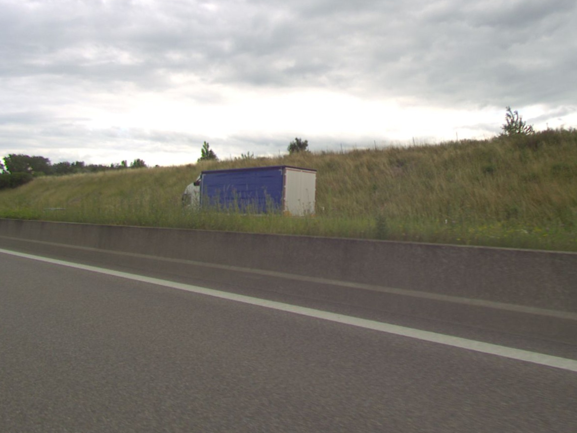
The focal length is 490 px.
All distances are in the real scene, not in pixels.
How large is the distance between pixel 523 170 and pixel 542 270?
35772 millimetres

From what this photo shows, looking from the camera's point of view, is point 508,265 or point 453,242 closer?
point 508,265

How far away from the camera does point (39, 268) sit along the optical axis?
38.7 ft

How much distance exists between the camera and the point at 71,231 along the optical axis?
14104 millimetres

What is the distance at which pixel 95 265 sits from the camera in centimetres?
1203

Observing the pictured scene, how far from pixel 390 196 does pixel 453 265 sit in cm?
3797

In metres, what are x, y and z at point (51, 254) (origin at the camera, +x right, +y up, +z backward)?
(-6.69, -1.03, -14.72)

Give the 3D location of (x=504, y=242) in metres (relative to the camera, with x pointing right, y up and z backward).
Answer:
(2.66, -0.32, -5.89)

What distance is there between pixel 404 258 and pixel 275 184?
21.2m

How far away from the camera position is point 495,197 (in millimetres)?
35059

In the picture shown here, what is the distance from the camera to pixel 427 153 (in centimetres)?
4688

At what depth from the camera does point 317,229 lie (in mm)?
8429

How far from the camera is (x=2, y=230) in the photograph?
60.7 ft

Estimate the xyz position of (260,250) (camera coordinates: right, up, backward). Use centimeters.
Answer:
(-44, -54, -840)

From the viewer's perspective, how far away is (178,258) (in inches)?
398

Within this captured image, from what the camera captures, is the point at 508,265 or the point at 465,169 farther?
the point at 465,169

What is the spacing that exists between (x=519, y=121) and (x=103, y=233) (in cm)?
4847

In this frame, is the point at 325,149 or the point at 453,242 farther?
the point at 325,149

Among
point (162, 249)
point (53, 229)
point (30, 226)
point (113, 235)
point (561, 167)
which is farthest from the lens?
point (561, 167)

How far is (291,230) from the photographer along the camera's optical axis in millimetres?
8795

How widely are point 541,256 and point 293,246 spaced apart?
12.4 feet

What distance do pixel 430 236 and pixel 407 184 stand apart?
38.3m

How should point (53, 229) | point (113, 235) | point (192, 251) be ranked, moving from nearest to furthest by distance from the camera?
point (192, 251) → point (113, 235) → point (53, 229)
